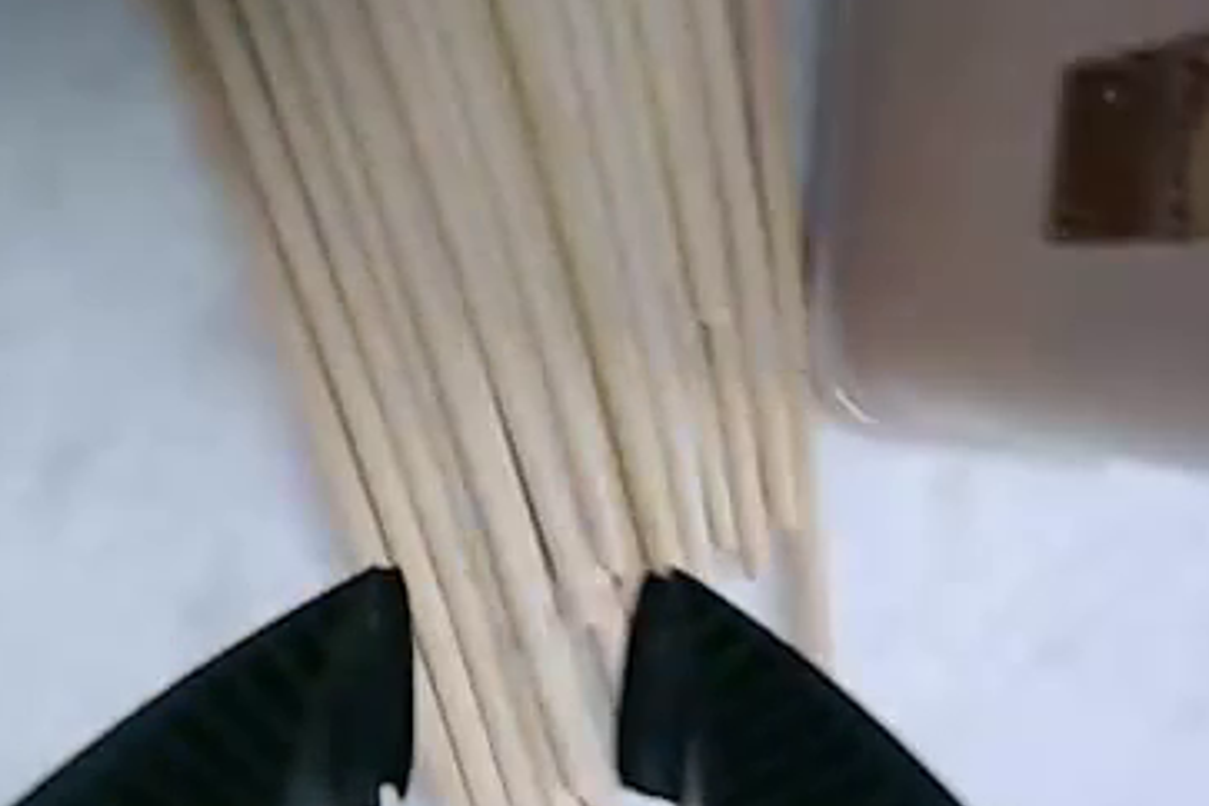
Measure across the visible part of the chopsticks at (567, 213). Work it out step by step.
Real size: about 8.4 cm
Opposite edges: (270, 322), (786, 133)
Size in pixels = sqrt((786 - 270)^2 + (322 - 133)^2) = 550 px
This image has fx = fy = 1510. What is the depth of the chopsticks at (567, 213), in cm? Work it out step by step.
Depth = focal length * real size / size in pixels = 1510 * 8.4 / 550 = 23.1 cm
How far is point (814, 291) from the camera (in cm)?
23.2
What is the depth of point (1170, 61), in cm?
15.6
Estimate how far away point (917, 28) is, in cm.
20.3
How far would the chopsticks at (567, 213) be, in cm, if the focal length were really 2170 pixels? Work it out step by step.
Depth = focal length * real size / size in pixels = 2170 * 8.4 / 550 = 33.1 cm
